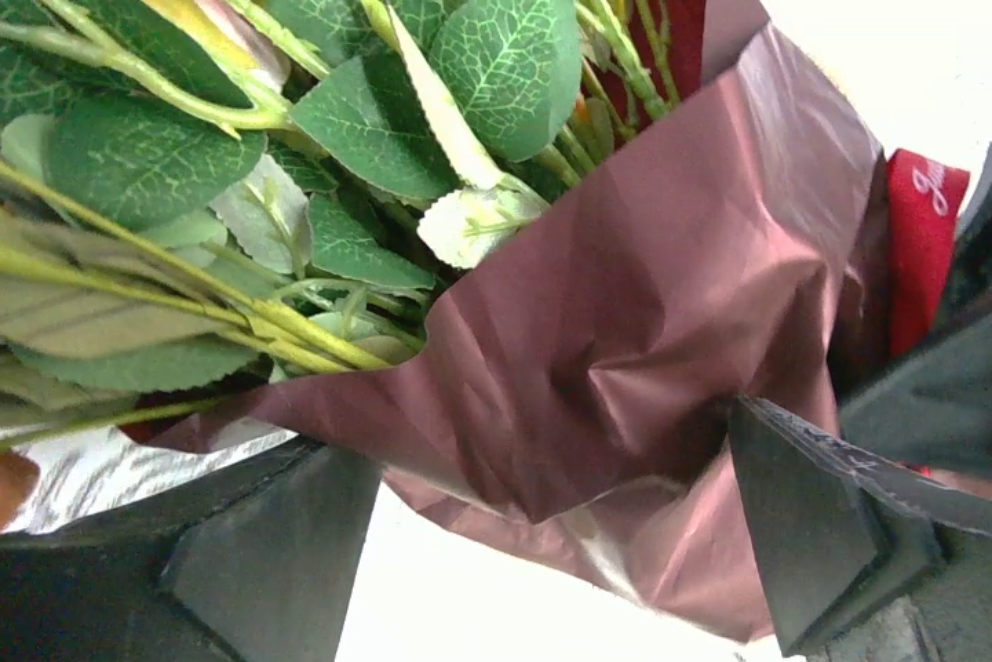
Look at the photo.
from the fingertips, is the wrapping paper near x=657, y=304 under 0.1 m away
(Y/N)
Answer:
Y
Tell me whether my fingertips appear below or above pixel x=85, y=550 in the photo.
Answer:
above
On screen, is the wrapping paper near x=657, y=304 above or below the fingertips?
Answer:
above
